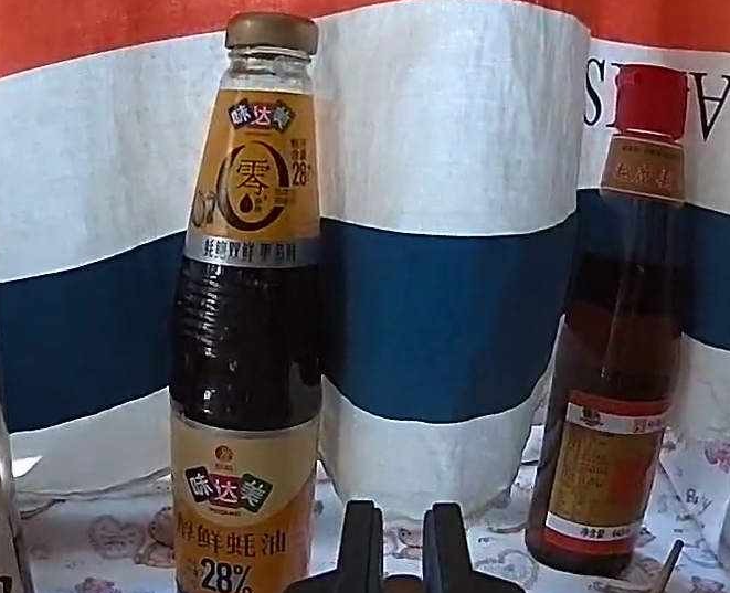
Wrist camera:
- Pixel (729, 0) from pixel (610, 243), distance?
Options: 13.5 cm | 8.7 cm
- 13.5 cm
- Pixel (620, 19) from pixel (468, 357), distance?
Options: 20.0 cm | 4.8 cm | 9.8 cm
- 20.0 cm
- Pixel (341, 379) from pixel (264, 120), distance?
Options: 19.2 cm | 37.7 cm | 74.2 cm | 9.8 cm
- 9.8 cm
- Would you say pixel (264, 120) or pixel (620, 19) is farther from the camera?
Options: pixel (620, 19) | pixel (264, 120)
- pixel (620, 19)
- Pixel (341, 379) vs pixel (610, 243): is the first one nearer the camera?
Options: Yes | No
- Yes
- Say the depth of pixel (468, 357).
Options: 39.7 cm | 13.2 cm | 22.9 cm
- 22.9 cm
- Guess how far pixel (729, 0) is from the lens.
Options: 99.7 cm | 51.5 cm | 26.6 cm
- 26.6 cm
- please estimate depth for pixel (370, 434)
Options: 66.7 cm | 40.2 cm | 24.2 cm | 110.9 cm
- 24.2 cm
